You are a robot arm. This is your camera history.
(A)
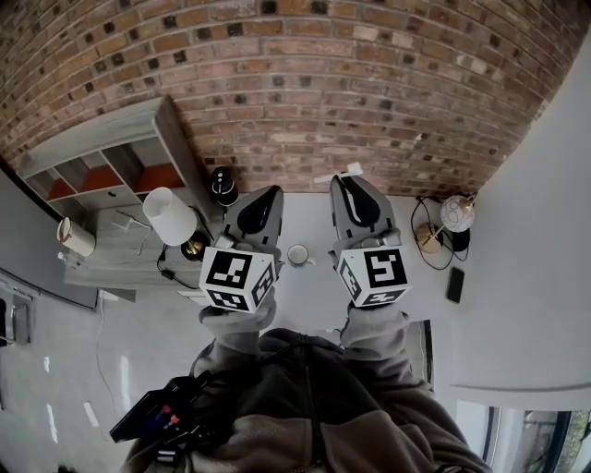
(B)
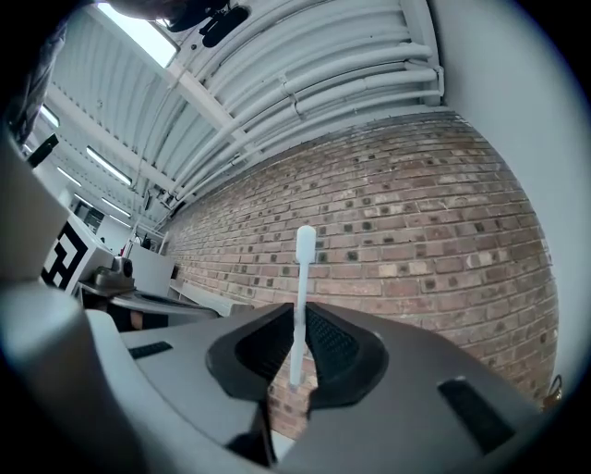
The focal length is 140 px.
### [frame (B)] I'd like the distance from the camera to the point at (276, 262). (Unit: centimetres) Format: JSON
{"result_cm": 64.7}

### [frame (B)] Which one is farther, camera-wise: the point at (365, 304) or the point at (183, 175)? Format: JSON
{"result": "point at (183, 175)"}

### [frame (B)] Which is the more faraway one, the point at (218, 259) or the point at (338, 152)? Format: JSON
{"result": "point at (218, 259)"}

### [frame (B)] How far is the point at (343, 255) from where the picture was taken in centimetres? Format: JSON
{"result_cm": 51.2}

